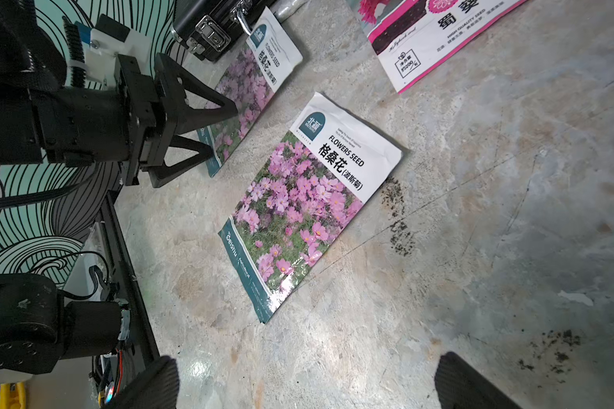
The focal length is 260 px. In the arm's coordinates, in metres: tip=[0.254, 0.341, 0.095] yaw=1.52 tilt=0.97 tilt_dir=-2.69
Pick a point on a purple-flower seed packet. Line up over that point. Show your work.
Purple-flower seed packet: at (309, 198)
Where the gripper would land: (383, 349)
Offset right in the picture ≈ -0.051 m
Offset up in the picture ≈ 0.107 m
Picture right, in the arm's axes = (cos(yaw), sin(yaw)) = (cos(1.52), sin(1.52)) = (0.051, 0.999)
Picture up, in the arm's axes = (-sin(yaw), cos(yaw)) = (-0.999, 0.051)
Move = offset right × picture right + offset up × picture up = -0.051 × (0.051, 0.999) + 0.107 × (-0.999, 0.051) = (-0.109, -0.045) m
Goal = tip + move = (0.254, 0.341) + (-0.109, -0.045) = (0.145, 0.296) m
Length of the move = √((-0.109)² + (-0.045)²) = 0.118 m
Already lined up (within 0.02 m)? 0.118 ≥ 0.02, so no
